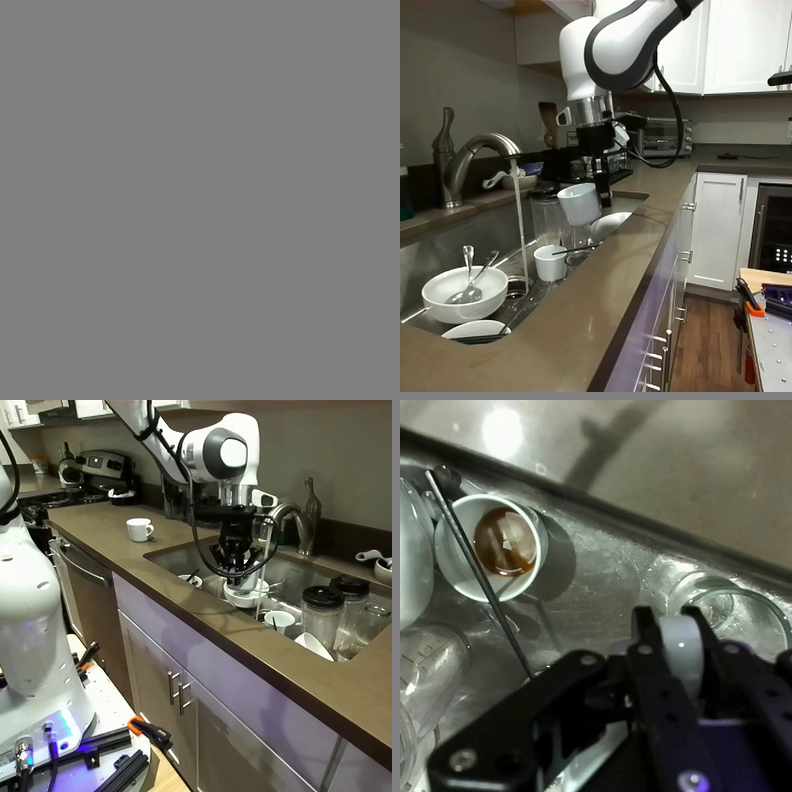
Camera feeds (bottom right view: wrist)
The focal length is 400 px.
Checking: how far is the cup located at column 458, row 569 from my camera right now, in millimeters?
The depth is 333 mm.
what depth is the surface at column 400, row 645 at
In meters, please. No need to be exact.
I'd say 0.32 m.
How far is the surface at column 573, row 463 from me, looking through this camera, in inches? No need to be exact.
It's 7 in away.
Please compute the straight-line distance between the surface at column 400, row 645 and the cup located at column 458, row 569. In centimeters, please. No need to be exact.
I'd say 7 cm.
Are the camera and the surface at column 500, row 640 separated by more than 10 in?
Yep.
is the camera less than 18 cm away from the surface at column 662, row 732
Yep.
